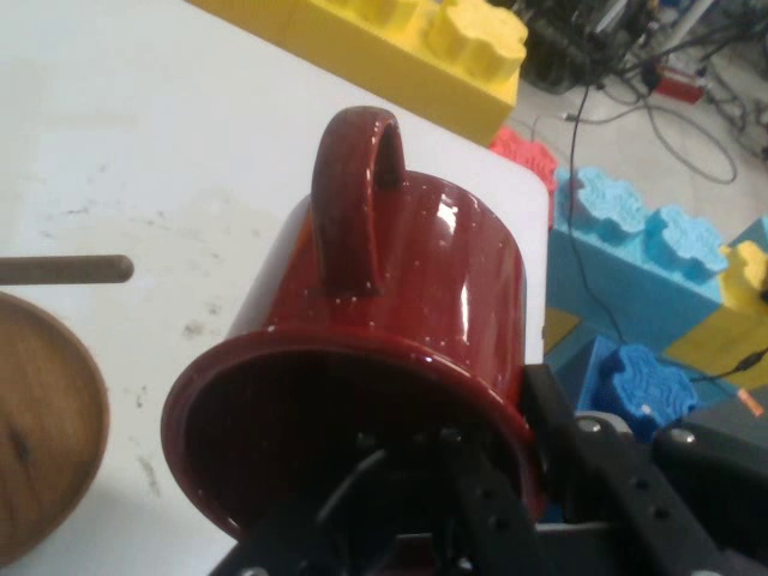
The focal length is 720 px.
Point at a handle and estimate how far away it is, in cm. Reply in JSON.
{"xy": [358, 162], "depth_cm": 13.7}
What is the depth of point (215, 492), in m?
0.18
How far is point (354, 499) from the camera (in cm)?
12.9
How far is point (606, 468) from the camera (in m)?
0.12
